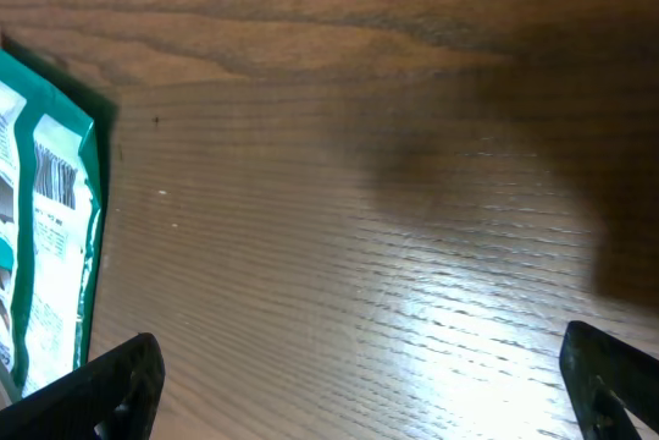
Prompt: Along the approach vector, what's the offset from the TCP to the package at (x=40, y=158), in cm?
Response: 14.8 cm

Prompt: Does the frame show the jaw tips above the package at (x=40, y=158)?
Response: no

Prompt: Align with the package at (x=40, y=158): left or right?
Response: left

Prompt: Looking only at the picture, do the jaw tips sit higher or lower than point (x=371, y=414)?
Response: higher

